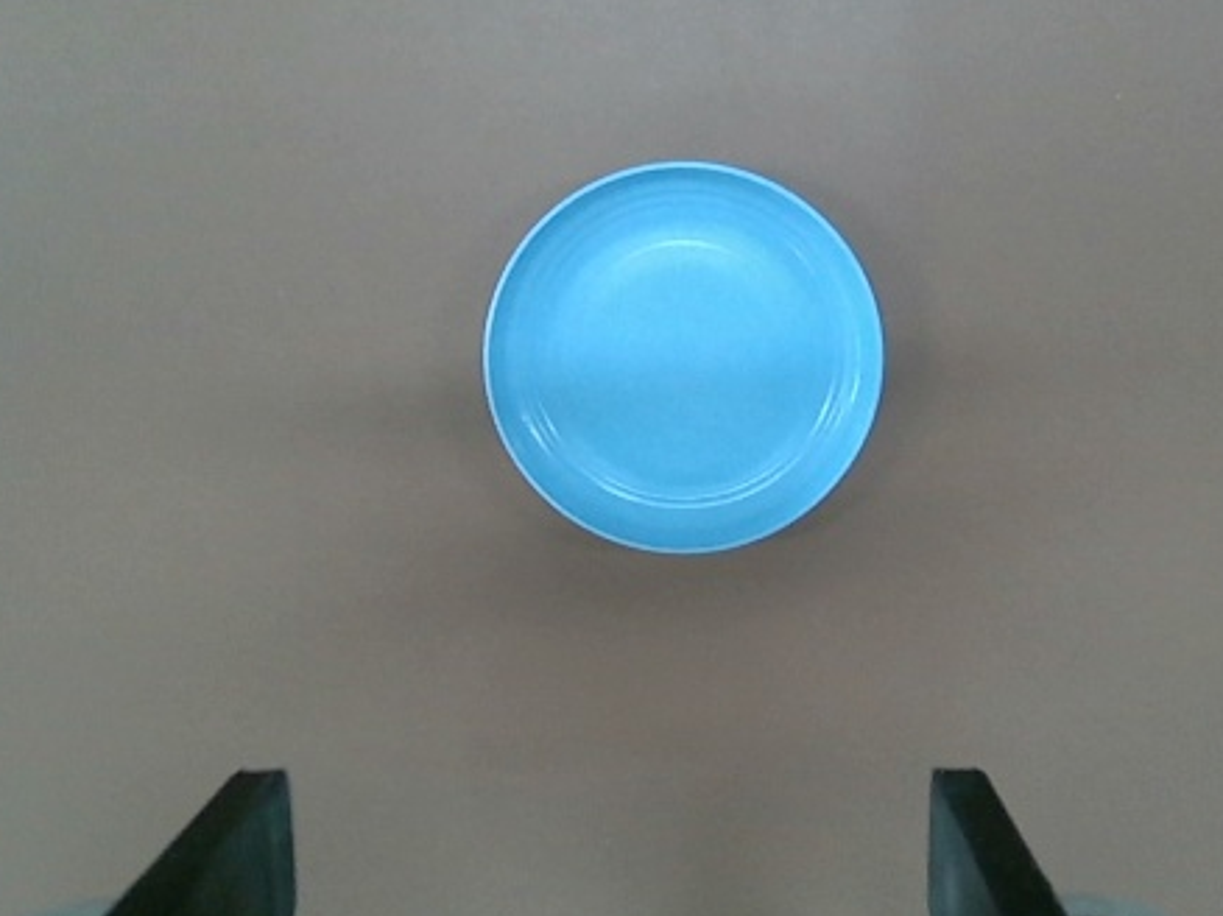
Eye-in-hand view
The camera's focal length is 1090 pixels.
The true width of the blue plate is 19.8 centimetres.
